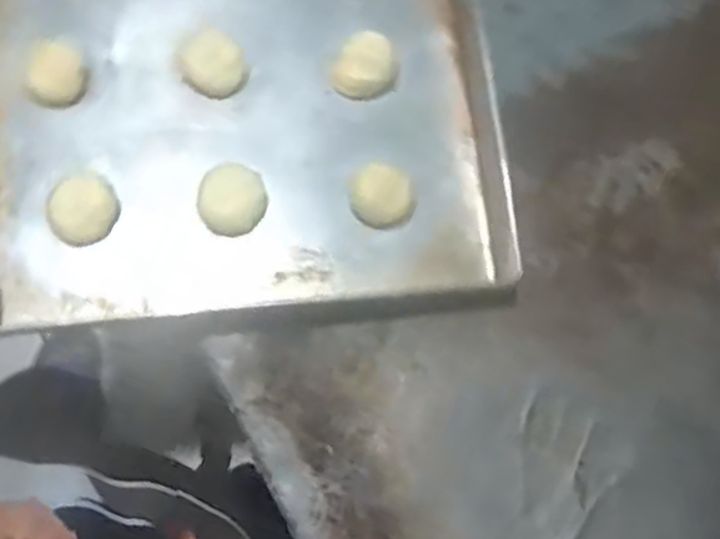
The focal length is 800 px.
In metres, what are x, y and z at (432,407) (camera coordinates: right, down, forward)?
(0.060, 0.117, 0.705)

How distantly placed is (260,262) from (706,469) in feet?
1.353

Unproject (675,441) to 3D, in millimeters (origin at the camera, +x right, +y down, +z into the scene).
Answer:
(262, 143, 719)

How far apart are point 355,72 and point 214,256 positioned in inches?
8.25

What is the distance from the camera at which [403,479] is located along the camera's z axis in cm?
69.5

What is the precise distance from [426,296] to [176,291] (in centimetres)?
21.9

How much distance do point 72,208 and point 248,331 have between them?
7.37 inches

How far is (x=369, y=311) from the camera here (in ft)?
2.315

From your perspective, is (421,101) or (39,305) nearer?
(39,305)

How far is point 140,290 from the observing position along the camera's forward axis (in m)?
0.690

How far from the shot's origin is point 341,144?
2.405 feet

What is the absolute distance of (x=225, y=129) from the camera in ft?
2.358

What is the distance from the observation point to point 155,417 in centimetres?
66.7

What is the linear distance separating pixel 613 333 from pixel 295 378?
0.908ft

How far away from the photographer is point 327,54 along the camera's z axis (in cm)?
74.0

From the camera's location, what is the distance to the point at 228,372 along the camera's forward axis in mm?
687

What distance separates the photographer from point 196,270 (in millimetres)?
698

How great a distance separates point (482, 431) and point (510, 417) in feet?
0.090

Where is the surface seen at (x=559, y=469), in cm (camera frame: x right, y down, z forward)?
(16.6, 16.8, 71.3)
